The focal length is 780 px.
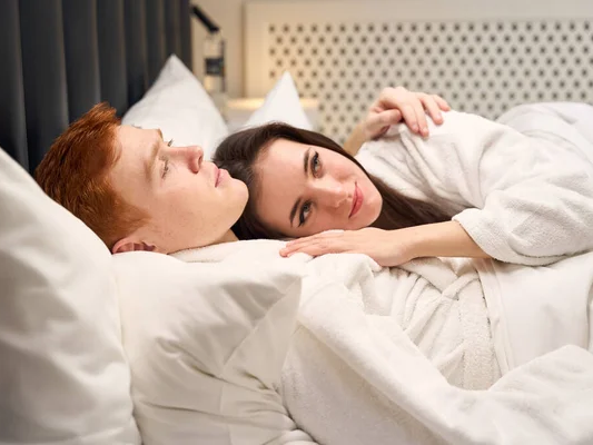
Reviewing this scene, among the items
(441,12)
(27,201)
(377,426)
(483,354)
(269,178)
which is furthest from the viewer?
(441,12)

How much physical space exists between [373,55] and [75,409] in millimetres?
2416

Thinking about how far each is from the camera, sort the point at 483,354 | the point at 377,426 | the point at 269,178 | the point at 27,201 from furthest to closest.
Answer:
the point at 269,178 → the point at 483,354 → the point at 377,426 → the point at 27,201

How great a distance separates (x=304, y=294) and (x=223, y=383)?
0.16 metres

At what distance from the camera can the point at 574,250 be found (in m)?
1.41

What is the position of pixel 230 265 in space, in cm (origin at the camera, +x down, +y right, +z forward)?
(6, -9, 105)

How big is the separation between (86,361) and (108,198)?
0.36 m

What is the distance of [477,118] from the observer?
1580 millimetres

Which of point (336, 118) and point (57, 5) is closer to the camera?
point (57, 5)

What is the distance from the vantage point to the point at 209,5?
121 inches

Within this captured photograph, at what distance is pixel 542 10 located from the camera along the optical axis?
2.96 m

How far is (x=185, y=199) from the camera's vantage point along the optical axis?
1.22 meters

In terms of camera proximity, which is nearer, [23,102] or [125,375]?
[125,375]

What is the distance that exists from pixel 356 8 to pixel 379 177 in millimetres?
1567

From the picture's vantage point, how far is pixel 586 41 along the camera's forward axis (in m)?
2.97

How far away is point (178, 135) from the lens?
5.83ft

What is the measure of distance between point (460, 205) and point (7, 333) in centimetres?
105

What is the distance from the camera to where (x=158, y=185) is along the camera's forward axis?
1203 mm

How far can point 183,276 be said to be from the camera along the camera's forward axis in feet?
3.11

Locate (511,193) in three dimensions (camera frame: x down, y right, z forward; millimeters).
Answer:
(-52, 381, 1389)

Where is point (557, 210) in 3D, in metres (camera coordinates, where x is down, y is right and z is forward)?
(-0.02, 0.45, 1.35)

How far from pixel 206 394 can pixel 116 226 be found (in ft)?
1.24

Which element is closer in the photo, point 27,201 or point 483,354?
point 27,201
